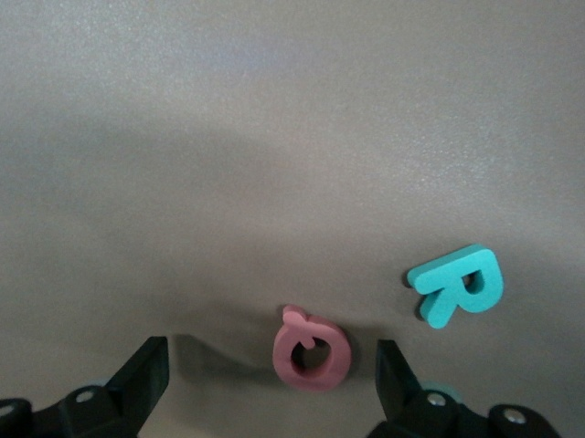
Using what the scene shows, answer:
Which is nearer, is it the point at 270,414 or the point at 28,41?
the point at 28,41

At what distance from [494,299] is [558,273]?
0.033 m

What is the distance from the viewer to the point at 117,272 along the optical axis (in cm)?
14.8

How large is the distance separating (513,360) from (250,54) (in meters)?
0.170

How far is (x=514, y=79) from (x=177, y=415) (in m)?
0.200

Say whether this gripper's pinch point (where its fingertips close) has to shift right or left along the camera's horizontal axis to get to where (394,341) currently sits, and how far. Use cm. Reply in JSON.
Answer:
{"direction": "right", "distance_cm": 5.1}

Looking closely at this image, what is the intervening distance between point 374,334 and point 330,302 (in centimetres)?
2.4

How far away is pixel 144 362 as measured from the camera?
12.7 centimetres

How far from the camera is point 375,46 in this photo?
13.2 centimetres

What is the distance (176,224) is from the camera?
144 mm

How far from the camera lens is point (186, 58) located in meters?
0.133

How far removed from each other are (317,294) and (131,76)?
0.372ft

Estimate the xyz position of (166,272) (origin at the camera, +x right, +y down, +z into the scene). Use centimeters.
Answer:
(-5.4, 2.1, 14.8)

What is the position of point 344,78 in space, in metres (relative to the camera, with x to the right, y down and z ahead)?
(0.019, -0.055, 0.134)

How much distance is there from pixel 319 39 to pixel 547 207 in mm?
114

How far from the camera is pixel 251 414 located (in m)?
0.160

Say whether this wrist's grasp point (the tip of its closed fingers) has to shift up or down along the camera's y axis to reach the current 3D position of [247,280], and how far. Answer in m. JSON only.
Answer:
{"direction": "up", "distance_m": 0.038}

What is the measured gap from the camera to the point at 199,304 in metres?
0.150

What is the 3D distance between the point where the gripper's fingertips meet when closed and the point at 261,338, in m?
0.017

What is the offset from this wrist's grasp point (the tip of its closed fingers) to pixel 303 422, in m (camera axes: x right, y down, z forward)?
(0.014, 0.029, -0.003)

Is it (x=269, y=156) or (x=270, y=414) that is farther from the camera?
(x=270, y=414)

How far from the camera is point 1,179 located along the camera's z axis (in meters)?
0.140

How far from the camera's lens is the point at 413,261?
148mm

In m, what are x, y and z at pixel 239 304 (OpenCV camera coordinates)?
(-0.024, 0.035, 0.151)
